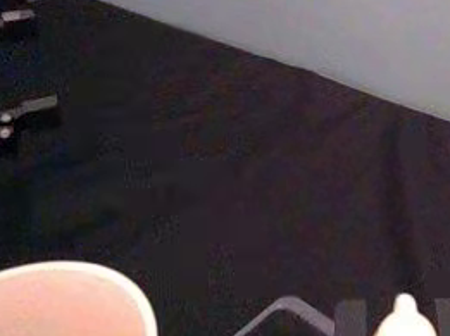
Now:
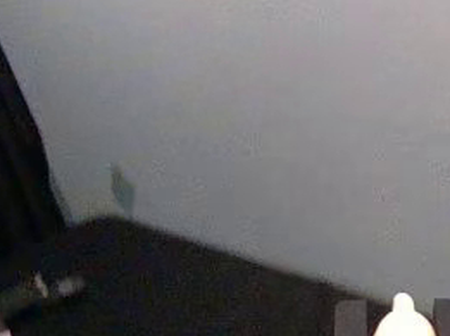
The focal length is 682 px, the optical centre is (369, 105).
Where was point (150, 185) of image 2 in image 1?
out of view
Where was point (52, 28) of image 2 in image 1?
out of view
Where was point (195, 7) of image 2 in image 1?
out of view
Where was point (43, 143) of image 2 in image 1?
out of view
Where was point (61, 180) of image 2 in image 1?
out of view
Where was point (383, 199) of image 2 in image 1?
out of view
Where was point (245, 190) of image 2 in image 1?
out of view
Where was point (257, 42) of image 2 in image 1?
out of view
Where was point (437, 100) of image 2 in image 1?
out of view
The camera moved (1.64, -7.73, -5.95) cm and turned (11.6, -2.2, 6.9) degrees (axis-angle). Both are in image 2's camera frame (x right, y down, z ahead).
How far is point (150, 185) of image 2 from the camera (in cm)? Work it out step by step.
Same point in image 1: out of view, so can't triangulate
Estimated depth ≈ 84.8 cm
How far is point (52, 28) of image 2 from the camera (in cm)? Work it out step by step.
Same point in image 1: out of view, so can't triangulate
Estimated depth ≈ 85.8 cm
